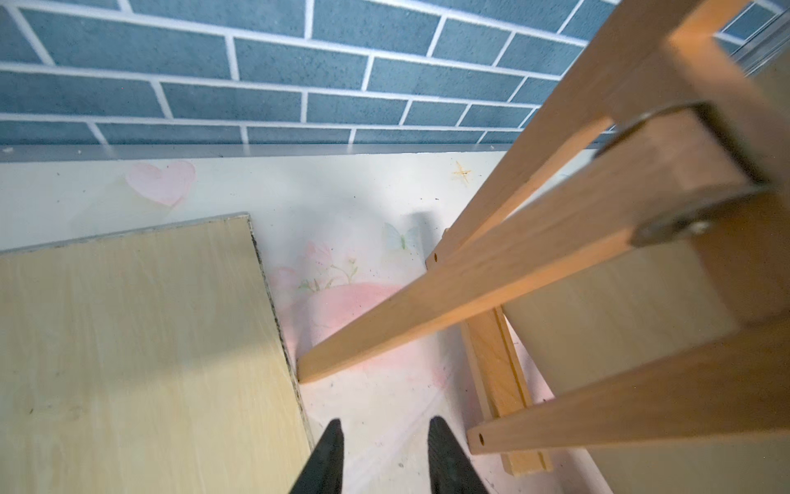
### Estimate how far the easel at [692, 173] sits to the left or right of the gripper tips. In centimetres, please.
Around 6 centimetres right.

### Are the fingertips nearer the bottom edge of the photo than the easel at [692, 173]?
Yes.

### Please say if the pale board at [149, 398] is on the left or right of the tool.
My answer: left.

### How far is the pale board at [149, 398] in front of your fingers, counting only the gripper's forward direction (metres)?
Looks like 0.06 metres.

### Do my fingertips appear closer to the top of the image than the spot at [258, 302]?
No.

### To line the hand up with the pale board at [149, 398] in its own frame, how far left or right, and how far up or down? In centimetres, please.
The gripper should go 16 centimetres left and 7 centimetres down.

